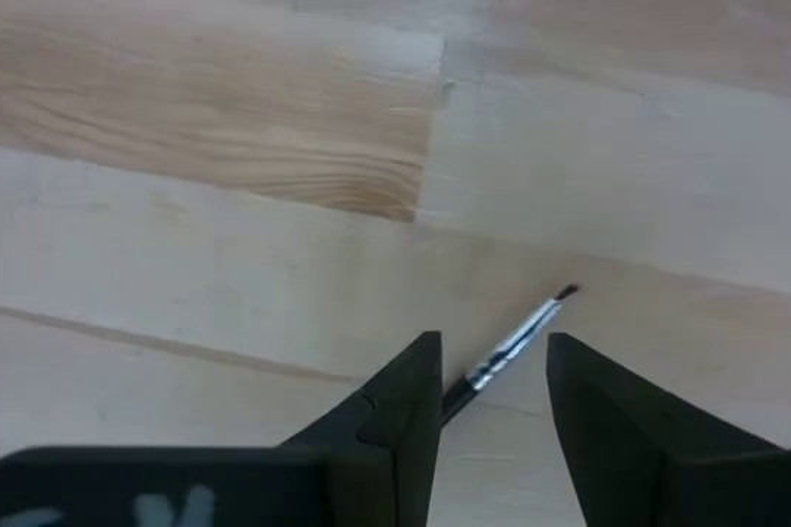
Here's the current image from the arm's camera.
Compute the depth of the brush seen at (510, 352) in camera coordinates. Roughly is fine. 0.12 meters
